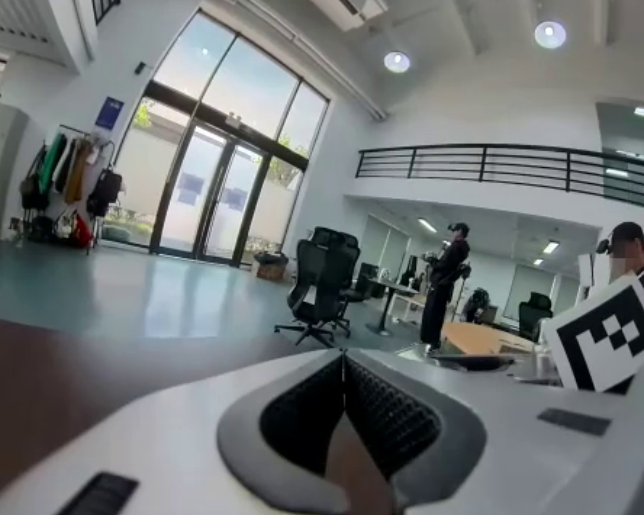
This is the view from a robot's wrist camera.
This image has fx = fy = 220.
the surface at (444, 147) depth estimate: 3.9 metres
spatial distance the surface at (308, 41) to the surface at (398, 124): 2.9 metres
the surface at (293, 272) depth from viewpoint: 5.0 metres
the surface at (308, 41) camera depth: 3.3 metres
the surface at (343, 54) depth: 4.0 metres
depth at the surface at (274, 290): 3.8 metres
